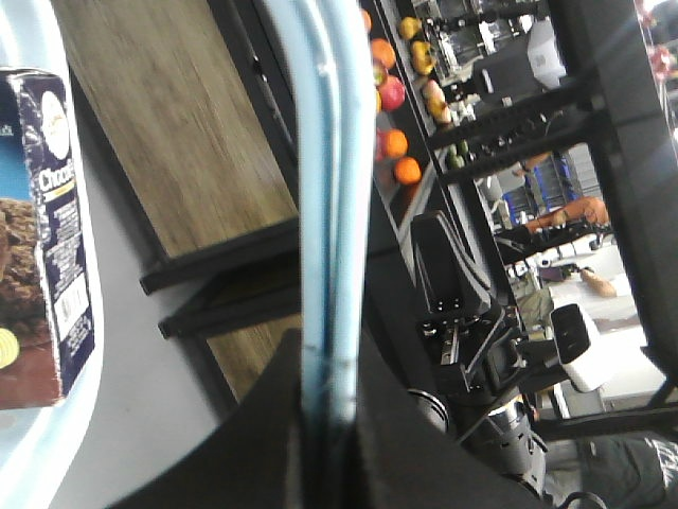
**Give a pixel on a wooden-sided fruit stand, and its distance along the optical axis in metres.**
<160, 127>, 1.223 meters

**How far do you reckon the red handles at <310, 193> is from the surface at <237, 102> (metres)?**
Not found.

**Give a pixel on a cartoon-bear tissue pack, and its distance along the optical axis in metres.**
Not in view.

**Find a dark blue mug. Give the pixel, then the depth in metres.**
Not visible.

